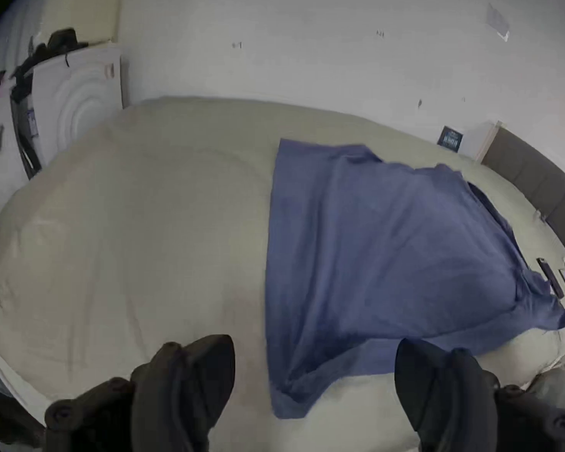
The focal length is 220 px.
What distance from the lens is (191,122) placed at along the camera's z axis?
0.594 metres

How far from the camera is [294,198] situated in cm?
33.9

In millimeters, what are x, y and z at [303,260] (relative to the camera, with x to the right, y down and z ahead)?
(25, 41, 258)

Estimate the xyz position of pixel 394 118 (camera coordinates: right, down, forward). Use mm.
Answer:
(593, -612, 1011)

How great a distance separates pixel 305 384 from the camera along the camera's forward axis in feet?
0.510

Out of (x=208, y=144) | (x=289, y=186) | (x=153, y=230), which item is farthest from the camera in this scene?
(x=208, y=144)

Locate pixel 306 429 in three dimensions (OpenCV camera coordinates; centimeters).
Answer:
(1.3, 17.3, 13.1)

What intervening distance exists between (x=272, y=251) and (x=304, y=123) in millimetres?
580

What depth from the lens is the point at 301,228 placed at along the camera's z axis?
0.293 meters

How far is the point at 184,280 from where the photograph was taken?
0.225 meters

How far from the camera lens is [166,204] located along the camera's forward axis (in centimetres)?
30.9

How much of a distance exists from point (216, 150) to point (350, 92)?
0.867m

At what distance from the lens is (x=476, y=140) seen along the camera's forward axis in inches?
38.87

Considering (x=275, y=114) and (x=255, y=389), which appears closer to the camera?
(x=255, y=389)

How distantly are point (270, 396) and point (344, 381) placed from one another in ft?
0.239

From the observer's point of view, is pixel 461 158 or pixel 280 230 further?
pixel 461 158

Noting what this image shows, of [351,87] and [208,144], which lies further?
[351,87]

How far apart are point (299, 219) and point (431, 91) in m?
1.206

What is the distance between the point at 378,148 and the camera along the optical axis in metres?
0.626

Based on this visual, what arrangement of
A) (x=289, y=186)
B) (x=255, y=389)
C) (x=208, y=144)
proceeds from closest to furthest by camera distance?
(x=255, y=389) < (x=289, y=186) < (x=208, y=144)

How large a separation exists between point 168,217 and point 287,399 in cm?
27.0

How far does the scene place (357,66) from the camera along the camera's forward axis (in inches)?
33.69

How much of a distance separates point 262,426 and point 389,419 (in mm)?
121
